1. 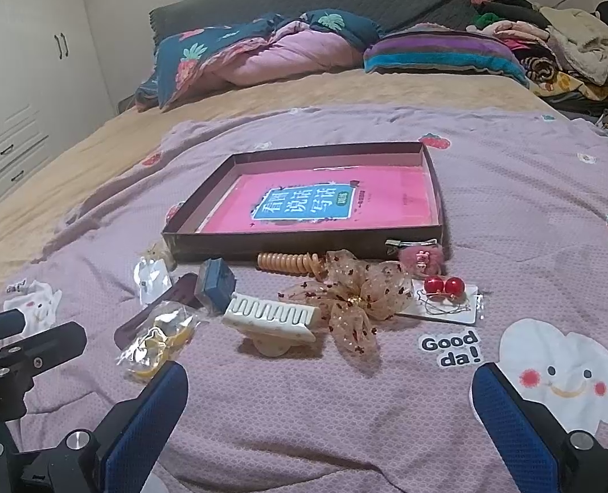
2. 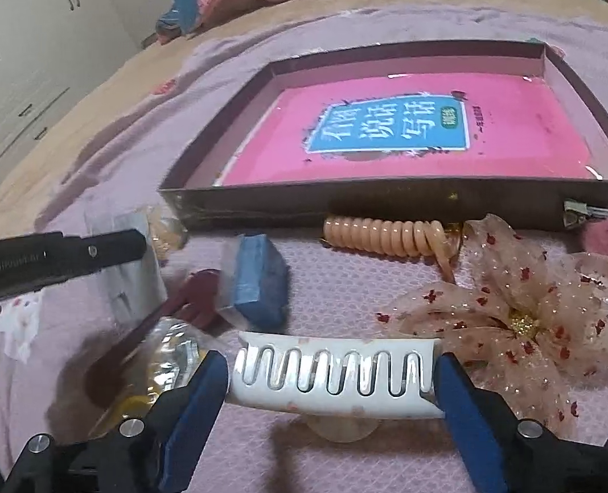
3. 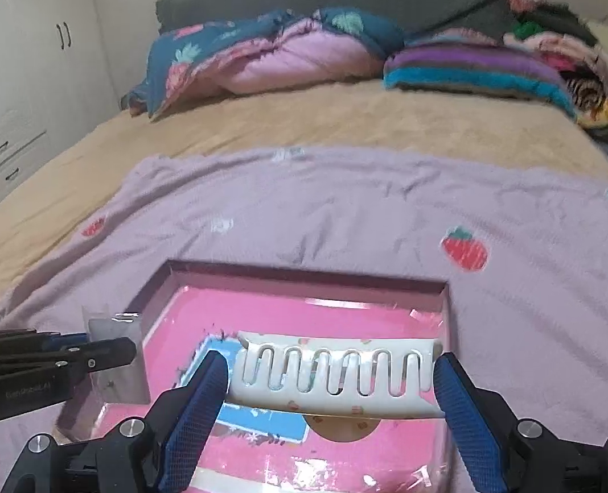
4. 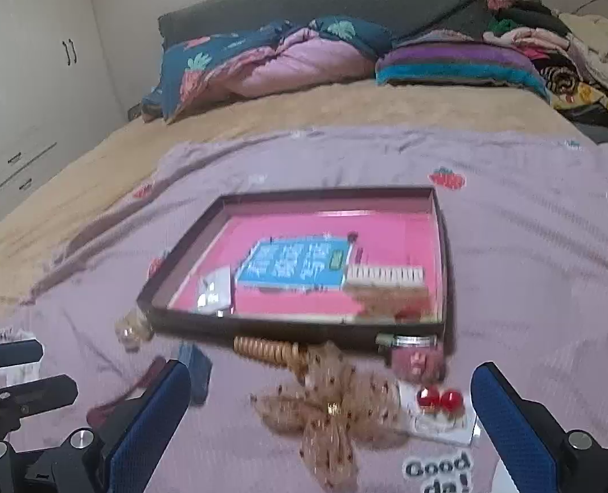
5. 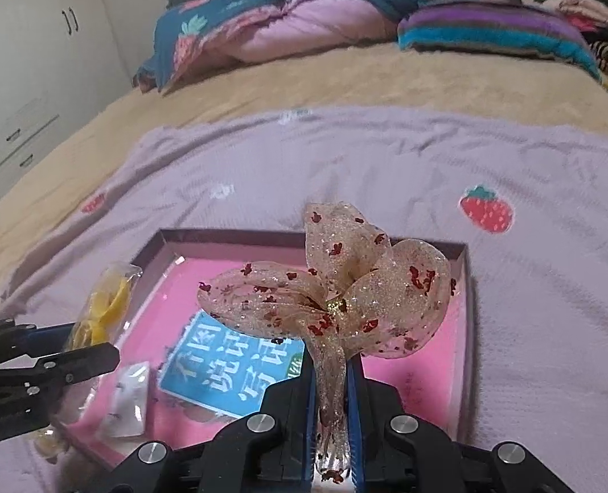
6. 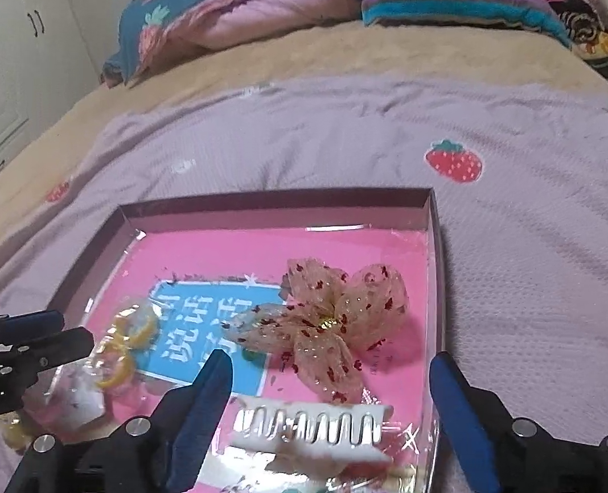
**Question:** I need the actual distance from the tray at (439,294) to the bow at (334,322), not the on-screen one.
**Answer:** ~60 mm

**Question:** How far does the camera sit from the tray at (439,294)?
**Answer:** ~180 mm

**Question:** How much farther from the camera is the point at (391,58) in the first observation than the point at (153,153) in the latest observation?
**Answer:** 678 mm

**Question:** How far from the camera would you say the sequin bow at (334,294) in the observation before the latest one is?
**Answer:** ~125 mm

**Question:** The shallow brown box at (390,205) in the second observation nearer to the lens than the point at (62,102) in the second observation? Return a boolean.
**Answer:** True

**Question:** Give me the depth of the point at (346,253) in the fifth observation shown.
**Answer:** ~135 mm

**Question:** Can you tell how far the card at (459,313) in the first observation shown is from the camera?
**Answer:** ~259 mm

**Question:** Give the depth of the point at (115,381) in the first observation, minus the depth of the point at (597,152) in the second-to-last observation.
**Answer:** -87 mm

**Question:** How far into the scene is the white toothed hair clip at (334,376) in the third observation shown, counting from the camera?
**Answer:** ~106 mm

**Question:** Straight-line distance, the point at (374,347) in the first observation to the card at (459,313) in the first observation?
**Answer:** ~76 mm

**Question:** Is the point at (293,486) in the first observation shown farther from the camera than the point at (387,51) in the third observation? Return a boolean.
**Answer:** False

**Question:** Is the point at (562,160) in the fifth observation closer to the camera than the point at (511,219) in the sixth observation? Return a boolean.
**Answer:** False

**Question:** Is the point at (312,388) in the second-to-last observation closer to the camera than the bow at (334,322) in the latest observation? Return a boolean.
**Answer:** True

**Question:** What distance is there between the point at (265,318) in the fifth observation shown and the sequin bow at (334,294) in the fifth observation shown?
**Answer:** ~28 mm

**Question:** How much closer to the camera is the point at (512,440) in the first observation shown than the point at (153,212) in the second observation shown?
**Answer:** 163 mm

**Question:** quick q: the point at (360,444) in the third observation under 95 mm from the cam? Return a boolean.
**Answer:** False

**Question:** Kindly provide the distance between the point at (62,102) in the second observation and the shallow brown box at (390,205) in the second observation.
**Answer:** ~2559 mm

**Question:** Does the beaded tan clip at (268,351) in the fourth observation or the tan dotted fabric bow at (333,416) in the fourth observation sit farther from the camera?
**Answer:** The beaded tan clip

